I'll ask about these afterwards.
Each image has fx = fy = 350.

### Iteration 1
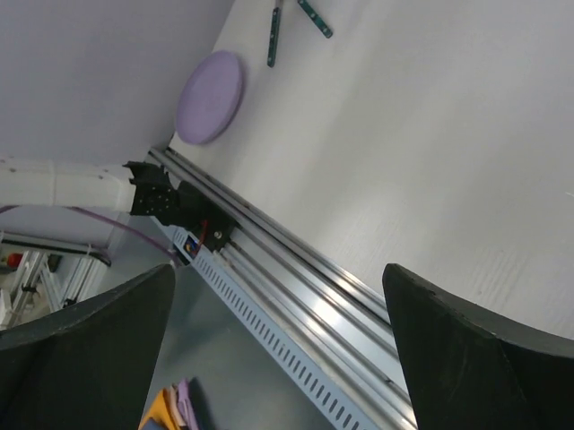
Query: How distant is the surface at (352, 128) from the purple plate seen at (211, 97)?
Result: I get 36.6 cm.
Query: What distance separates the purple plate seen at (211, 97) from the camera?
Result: Roughly 72.0 cm.

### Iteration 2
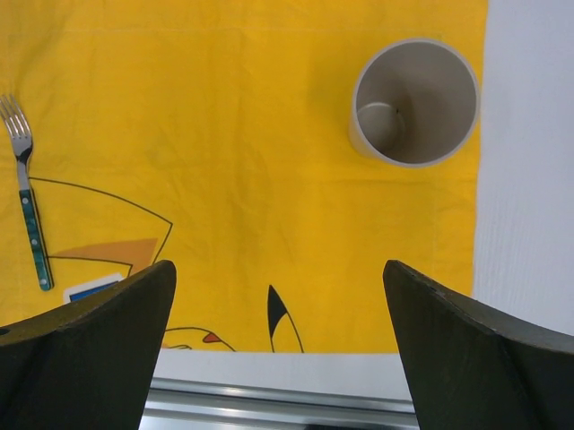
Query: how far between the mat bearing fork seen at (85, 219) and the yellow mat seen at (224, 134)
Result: Approximately 18.4 cm.
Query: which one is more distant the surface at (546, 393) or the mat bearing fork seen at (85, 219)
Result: The mat bearing fork seen at (85, 219) is more distant.
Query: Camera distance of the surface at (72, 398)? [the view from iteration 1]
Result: Around 7.7 cm.
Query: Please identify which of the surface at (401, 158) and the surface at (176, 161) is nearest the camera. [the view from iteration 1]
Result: The surface at (401, 158) is nearer the lens.

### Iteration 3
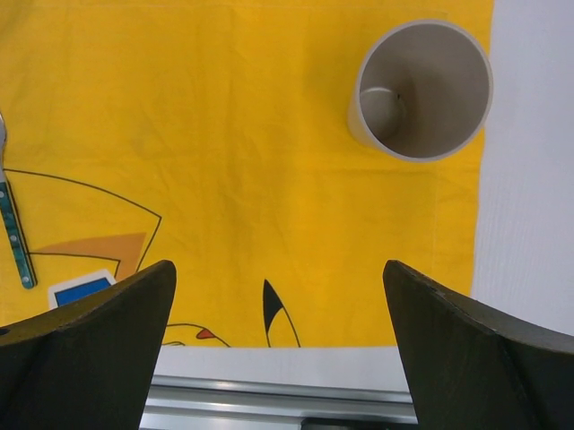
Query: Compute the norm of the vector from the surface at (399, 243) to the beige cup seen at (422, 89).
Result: My estimate is 15.3 cm.
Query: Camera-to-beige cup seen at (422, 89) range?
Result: Maybe 29.7 cm.
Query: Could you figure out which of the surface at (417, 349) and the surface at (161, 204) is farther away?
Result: Farther: the surface at (161, 204)
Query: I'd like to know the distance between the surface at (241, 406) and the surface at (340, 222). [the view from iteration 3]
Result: Best guess: 24.1 cm.
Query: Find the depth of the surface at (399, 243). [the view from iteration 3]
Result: About 36.6 cm.

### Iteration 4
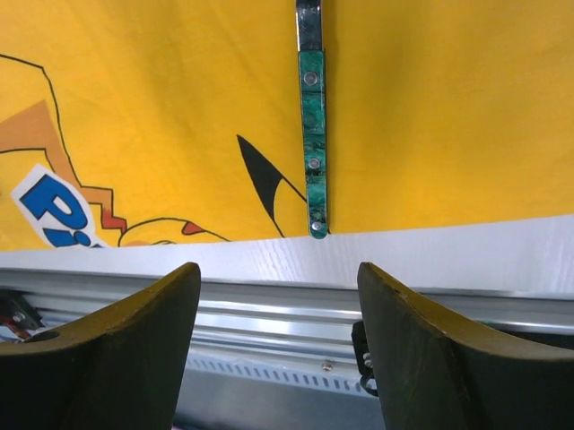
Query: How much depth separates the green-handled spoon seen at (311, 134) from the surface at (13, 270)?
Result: Estimated 21.9 cm.
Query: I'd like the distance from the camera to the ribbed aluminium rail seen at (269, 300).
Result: Looks like 30.3 cm.
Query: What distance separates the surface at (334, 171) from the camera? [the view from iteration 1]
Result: Somewhere near 48.1 cm.
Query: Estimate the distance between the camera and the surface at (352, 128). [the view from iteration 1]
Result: Roughly 47.7 cm from the viewpoint.
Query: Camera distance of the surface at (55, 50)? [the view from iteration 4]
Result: It's about 20.4 cm away.
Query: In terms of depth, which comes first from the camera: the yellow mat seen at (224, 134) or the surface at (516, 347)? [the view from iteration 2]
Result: It's the surface at (516, 347).
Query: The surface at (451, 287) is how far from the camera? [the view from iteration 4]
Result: Somewhere near 23.8 cm.
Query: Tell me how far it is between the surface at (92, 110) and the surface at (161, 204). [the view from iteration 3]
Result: approx 11.6 cm
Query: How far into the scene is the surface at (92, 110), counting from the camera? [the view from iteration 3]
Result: About 34.9 cm.
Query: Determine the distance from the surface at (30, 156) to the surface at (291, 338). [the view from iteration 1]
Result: approx 65.4 cm
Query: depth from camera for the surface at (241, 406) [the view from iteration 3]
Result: That's 40.1 cm.
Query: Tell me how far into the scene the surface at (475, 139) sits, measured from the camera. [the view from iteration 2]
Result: Approximately 36.4 cm.
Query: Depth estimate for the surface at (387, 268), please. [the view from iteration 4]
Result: Roughly 24.3 cm from the viewpoint.
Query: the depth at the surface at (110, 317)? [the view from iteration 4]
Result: Around 8.6 cm.
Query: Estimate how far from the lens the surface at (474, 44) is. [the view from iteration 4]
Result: The surface at (474, 44) sits about 14.8 cm away.
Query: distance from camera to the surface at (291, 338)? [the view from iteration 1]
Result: Estimated at 46.8 cm.
